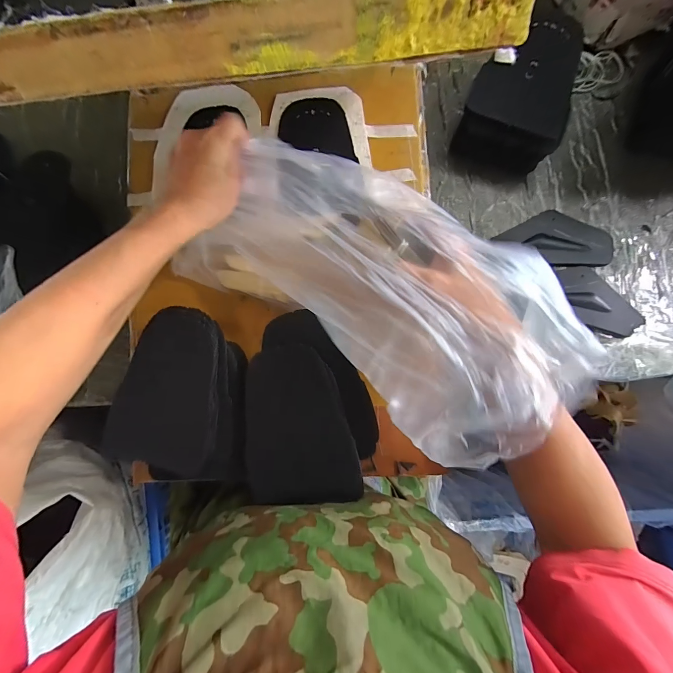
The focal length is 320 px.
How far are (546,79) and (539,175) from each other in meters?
0.100

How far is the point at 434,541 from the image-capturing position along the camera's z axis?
0.250m

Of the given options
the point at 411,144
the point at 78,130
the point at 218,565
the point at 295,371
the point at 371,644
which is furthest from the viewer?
the point at 78,130

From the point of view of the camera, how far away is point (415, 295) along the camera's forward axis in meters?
0.242

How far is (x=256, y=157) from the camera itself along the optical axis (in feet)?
1.037

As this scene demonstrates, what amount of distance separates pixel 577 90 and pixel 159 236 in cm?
53.4

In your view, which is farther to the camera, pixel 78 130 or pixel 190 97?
pixel 78 130

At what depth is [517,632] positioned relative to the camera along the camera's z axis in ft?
0.643

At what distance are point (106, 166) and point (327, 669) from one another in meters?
0.607

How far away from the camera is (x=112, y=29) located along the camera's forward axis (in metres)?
0.158

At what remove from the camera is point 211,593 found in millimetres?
172

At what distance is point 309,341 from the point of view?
308 mm

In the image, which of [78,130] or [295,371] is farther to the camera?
[78,130]

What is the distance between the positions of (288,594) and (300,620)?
14 mm

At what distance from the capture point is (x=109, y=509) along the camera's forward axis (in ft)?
1.387

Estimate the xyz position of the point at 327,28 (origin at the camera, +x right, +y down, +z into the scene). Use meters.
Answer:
(-0.005, -0.153, 0.157)

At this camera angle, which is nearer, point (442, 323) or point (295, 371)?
point (442, 323)

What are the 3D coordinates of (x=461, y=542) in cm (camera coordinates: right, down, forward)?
(10.5, 17.2, 26.4)

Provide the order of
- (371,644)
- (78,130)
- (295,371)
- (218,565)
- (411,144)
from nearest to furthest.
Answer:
(371,644) < (218,565) < (295,371) < (411,144) < (78,130)

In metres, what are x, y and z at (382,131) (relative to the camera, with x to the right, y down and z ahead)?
(0.054, -0.242, 0.372)

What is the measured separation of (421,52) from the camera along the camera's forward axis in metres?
0.163

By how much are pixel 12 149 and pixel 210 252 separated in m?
0.371

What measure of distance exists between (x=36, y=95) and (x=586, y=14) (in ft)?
1.940
